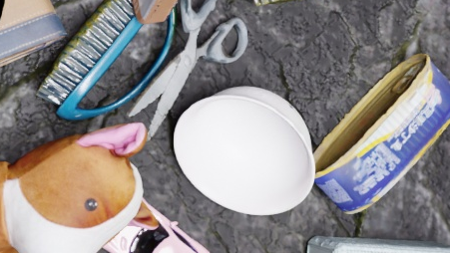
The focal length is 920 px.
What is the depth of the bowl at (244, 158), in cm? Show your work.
Opposite edges: (174, 150), (313, 150)
Physical span ≈ 11.5 cm
Apparent span = 313 − 174 = 139 px
Depth = focal length × physical span / apparent span = 920 × 11.5 / 139 = 76.1 cm
